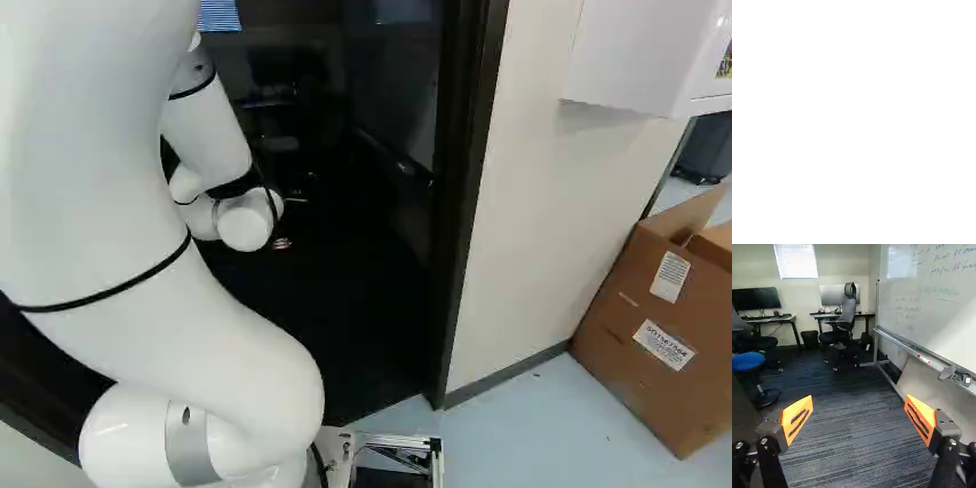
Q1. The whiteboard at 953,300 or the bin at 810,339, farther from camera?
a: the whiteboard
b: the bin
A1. b

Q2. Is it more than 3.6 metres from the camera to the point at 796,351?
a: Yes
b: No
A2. b

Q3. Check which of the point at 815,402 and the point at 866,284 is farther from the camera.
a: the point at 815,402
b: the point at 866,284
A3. b

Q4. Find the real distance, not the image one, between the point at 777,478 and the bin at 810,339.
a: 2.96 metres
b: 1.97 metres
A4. a

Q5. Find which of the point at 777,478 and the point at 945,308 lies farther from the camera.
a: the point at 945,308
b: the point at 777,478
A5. a

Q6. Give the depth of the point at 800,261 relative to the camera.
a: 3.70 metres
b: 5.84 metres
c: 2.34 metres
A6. c

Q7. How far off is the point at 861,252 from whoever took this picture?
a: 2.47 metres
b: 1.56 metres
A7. a

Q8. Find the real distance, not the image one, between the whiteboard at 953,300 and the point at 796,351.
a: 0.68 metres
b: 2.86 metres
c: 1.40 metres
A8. b

